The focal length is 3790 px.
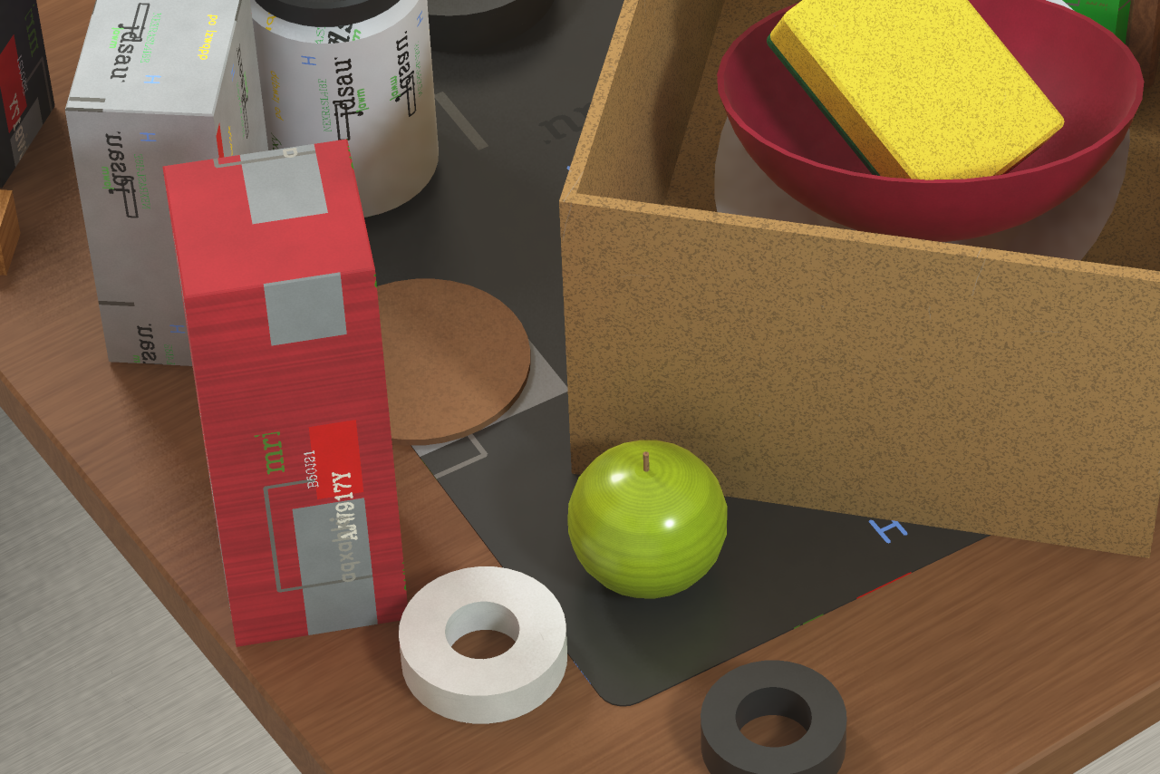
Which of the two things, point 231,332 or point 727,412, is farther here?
point 727,412

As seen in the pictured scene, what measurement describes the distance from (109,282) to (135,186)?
6.5cm

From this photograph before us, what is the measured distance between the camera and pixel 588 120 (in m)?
1.617

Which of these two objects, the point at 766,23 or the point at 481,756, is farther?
the point at 766,23

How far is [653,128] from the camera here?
1759mm

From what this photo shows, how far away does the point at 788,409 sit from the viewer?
1.644 metres

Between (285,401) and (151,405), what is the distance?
220 millimetres

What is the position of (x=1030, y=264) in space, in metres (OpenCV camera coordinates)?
(0.184, -0.050, 1.550)

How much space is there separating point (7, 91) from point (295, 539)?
1.128 ft

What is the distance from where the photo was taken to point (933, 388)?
63.58 inches

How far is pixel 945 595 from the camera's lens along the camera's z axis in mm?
1653

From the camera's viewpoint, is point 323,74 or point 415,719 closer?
point 415,719

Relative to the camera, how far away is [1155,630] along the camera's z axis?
163.6cm

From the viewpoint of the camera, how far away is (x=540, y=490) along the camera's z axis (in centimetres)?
170.0

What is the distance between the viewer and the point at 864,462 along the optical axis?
1.659 metres

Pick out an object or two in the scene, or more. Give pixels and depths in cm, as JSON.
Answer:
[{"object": "coaster", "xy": [449, 359], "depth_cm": 175.2}]

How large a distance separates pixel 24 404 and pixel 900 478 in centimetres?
40.8

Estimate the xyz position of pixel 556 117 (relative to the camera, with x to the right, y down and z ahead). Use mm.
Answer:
(-11, -133, 1869)
